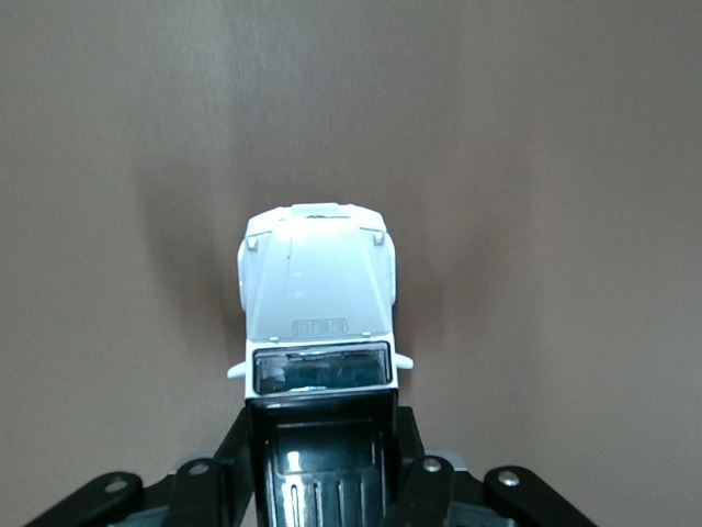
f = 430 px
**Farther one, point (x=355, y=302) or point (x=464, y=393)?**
Point (x=464, y=393).

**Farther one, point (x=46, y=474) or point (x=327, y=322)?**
Point (x=46, y=474).

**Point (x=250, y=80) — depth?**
Around 14.6 cm.

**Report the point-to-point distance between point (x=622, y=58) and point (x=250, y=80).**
Around 13.7 cm.

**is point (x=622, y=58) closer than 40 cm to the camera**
Yes.

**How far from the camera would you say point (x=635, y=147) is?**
Around 16.4 cm.

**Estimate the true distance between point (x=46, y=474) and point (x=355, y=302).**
Around 14.5 cm.

